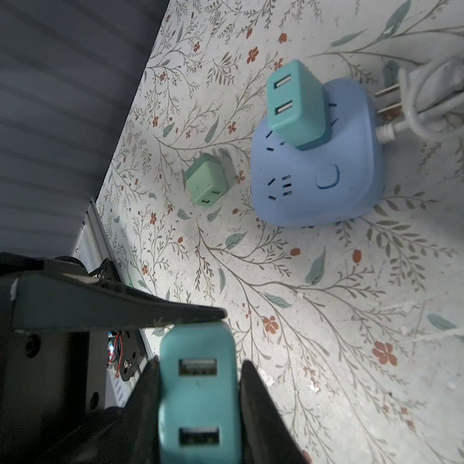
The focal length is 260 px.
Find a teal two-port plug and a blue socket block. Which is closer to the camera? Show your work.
Teal two-port plug: pixel (197, 397), depth ≈ 8.0 cm
Blue socket block: pixel (318, 177), depth ≈ 19.3 cm
Compare the depths: 8.0 < 19.3
Closer to the camera: teal two-port plug
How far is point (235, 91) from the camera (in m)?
0.316
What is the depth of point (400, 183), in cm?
18.0
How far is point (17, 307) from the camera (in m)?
0.097
